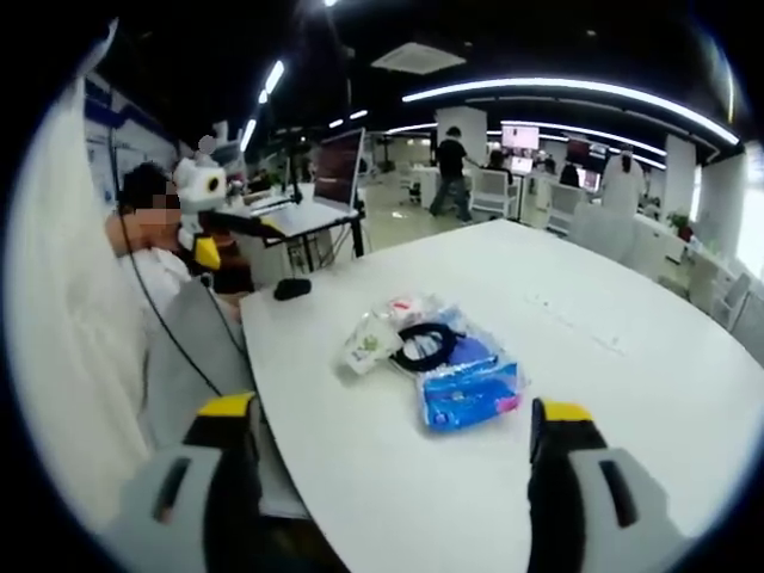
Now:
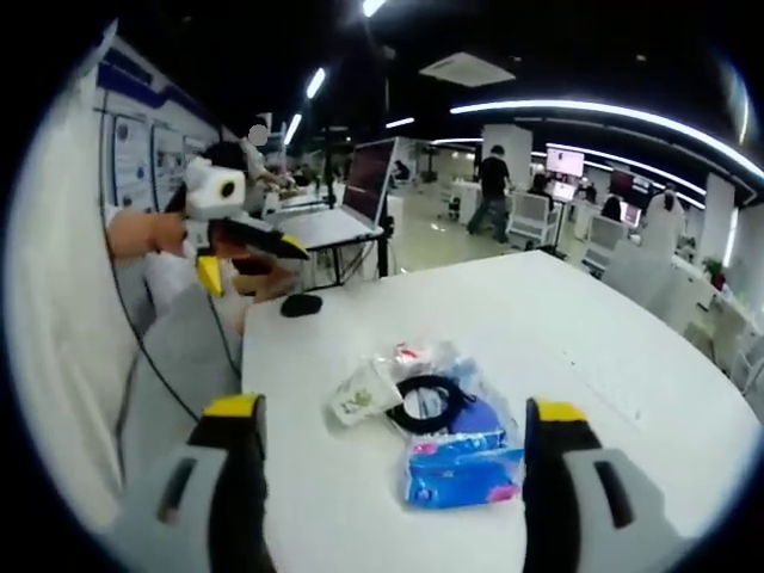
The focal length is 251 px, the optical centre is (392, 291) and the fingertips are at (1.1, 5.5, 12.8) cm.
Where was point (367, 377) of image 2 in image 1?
[371, 324]
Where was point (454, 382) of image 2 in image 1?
[444, 326]
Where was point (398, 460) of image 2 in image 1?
[409, 395]
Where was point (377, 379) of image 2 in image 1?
[381, 323]
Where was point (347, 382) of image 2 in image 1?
[354, 334]
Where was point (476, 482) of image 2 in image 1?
[484, 398]
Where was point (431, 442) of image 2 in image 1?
[435, 374]
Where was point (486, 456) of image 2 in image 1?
[486, 374]
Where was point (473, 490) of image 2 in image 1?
[482, 406]
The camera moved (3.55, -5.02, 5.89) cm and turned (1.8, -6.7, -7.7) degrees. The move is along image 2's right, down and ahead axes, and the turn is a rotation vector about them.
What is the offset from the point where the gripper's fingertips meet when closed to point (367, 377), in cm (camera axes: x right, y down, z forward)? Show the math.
Same point in image 1: (371, 324)
Lens distortion: too large to triangulate
Depth: about 30.0 cm
Right of the camera: about -3.2 cm
Down from the camera: about 10.8 cm
Offset = (right, down, depth) - fingertips = (-3.2, 10.8, 30.0) - (1.1, 5.5, 12.8) = (-4.3, 5.3, 17.2) cm
Between the fingers? no
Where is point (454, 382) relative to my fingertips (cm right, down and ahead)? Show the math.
Same point in image 1: (444, 326)
Lens distortion: too large to triangulate
Depth: about 36.3 cm
Right of the camera: about 9.6 cm
Down from the camera: about 14.2 cm
Offset = (right, down, depth) - fingertips = (9.6, 14.2, 36.3) - (1.1, 5.5, 12.8) = (8.5, 8.7, 23.5) cm
Between the fingers? no
